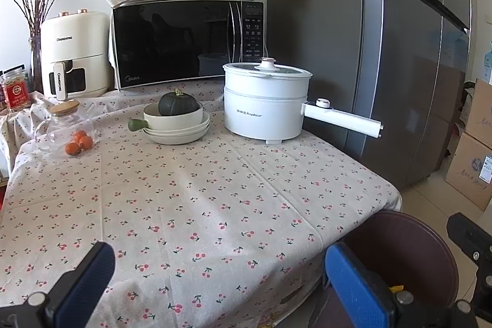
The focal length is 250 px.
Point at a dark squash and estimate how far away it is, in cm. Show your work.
Location: (174, 103)
Endpoints: (158, 104), (195, 99)
Size in pixels = sqrt((195 - 158)^2 + (104 - 99)^2) = 37 px
Actual size: about 9.4 cm
Depth = focal length * actual size / size in pixels = 250 * 9.4 / 37 = 63.5 cm
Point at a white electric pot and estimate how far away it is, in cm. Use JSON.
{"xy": [265, 97], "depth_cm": 56.0}
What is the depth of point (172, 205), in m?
0.423
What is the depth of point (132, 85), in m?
0.660
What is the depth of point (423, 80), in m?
0.600
